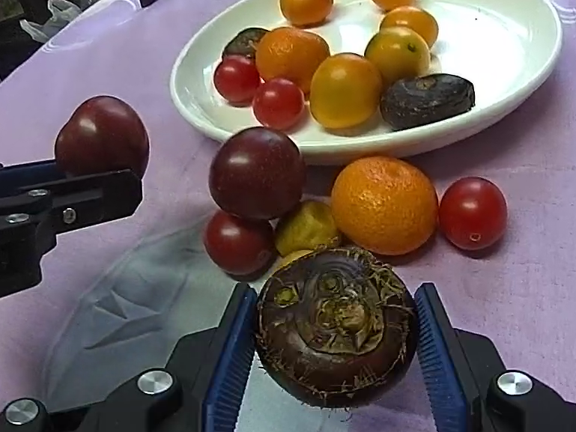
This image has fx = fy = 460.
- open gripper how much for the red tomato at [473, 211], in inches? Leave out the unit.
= 1.1
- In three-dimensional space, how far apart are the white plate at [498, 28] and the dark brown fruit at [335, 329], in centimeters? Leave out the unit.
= 26.8
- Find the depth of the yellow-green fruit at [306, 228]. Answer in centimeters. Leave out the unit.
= 18.9
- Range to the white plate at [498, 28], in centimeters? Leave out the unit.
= 30.0
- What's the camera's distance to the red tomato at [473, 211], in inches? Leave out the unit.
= 6.9
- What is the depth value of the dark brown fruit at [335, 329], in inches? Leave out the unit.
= 4.0
